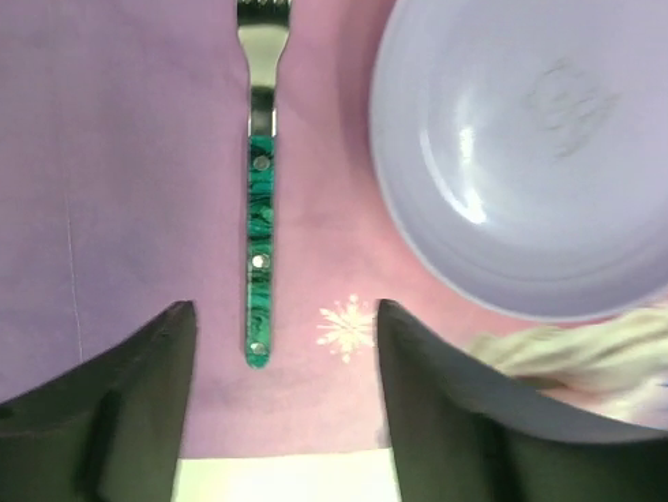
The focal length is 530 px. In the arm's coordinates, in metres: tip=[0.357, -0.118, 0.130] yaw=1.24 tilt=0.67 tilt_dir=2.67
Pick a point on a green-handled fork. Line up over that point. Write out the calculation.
Green-handled fork: at (261, 244)
Spot straight below the gripper: (262, 241)
Gap right in the picture ≈ -0.002 m
Gap up in the picture ≈ -0.002 m
Picture right, in the arm's axes = (cos(yaw), sin(yaw)) = (cos(1.24), sin(1.24)) = (0.325, 0.946)
Picture up, in the arm's axes = (-sin(yaw), cos(yaw)) = (-0.946, 0.325)
Move = gap right × picture right + gap up × picture up = -0.002 × (0.325, 0.946) + (-0.002) × (-0.946, 0.325) = (0.001, -0.003) m
Goal = tip + move = (0.357, -0.118) + (0.001, -0.003) = (0.358, -0.121) m
Length of the move = √(0.001² + (-0.003)²) = 0.003 m
Lined up to begin with (within 0.02 m)? 0.003 < 0.02, so yes
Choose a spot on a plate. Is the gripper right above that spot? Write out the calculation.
Plate: at (547, 122)
Spot straight below the gripper: (262, 241)
Gap right in the picture ≈ 0.136 m
Gap up in the picture ≈ 0.054 m
Picture right, in the arm's axes = (cos(yaw), sin(yaw)) = (cos(1.24), sin(1.24)) = (0.325, 0.946)
Picture up, in the arm's axes = (-sin(yaw), cos(yaw)) = (-0.946, 0.325)
Move = gap right × picture right + gap up × picture up = 0.136 × (0.325, 0.946) + 0.054 × (-0.946, 0.325) = (-0.007, 0.146) m
Goal = tip + move = (0.357, -0.118) + (-0.007, 0.146) = (0.350, 0.028) m
Length of the move = √((-0.007)² + 0.146²) = 0.146 m
Lined up (within 0.02 m)? 0.146 ≥ 0.02, so no
